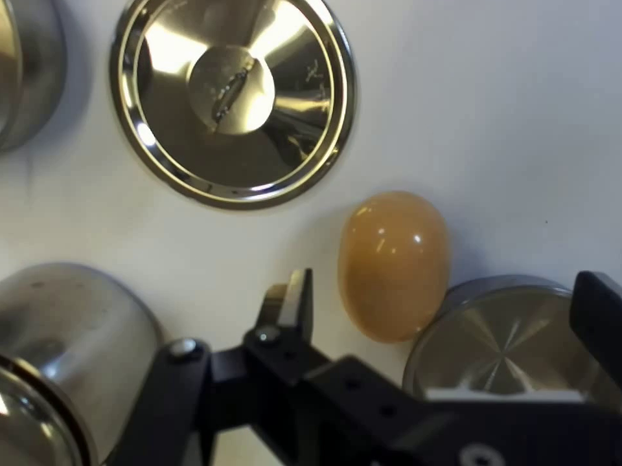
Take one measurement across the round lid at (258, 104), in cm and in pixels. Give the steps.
True size ≈ 9.9 cm
Edge pixels: (115, 104), (352, 104)
Size in pixels = 352 - 115 = 237 px
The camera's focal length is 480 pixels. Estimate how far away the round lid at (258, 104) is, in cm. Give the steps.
Distance from the camera = focal length * true size / size in pixels = 480 * 9.9 / 237 = 20.1 cm
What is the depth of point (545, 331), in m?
0.20
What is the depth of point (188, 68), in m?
0.19
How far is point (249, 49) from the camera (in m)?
0.19
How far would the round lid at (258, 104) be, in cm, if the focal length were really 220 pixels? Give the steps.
Distance from the camera = focal length * true size / size in pixels = 220 * 9.9 / 237 = 9.2 cm
